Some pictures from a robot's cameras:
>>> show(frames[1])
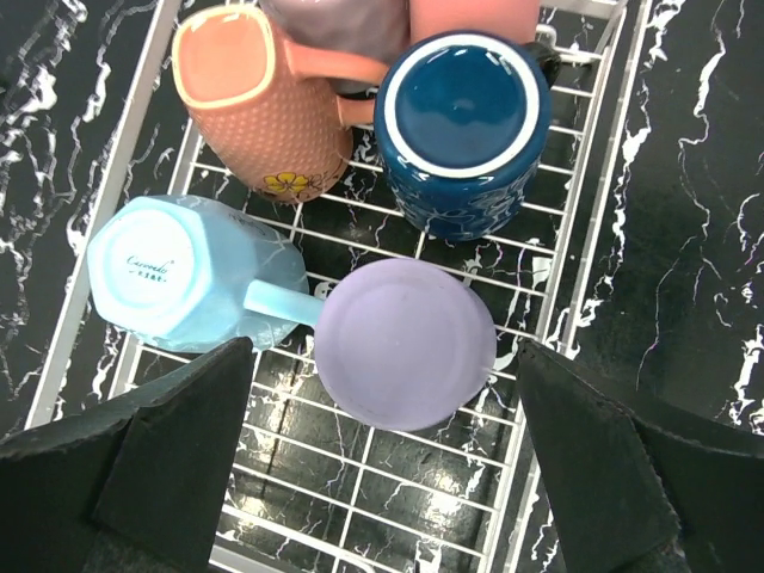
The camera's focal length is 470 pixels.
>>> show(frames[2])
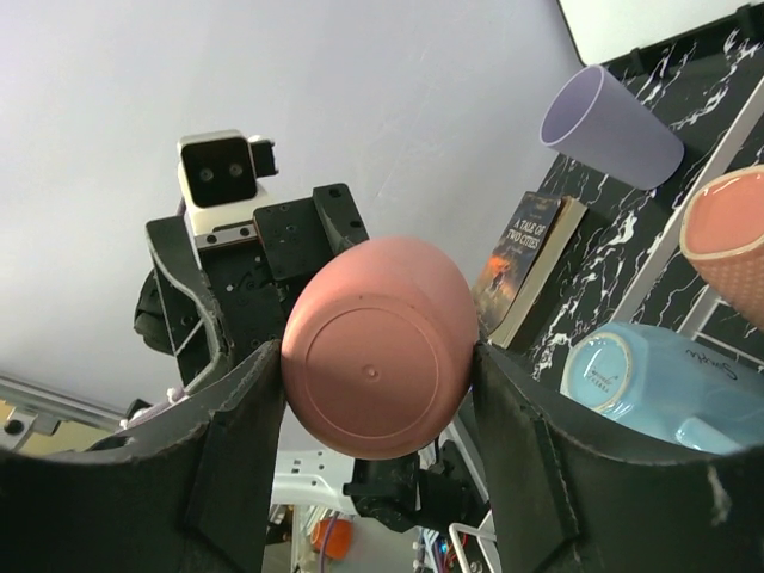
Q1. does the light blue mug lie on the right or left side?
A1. right

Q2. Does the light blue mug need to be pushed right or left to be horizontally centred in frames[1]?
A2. right

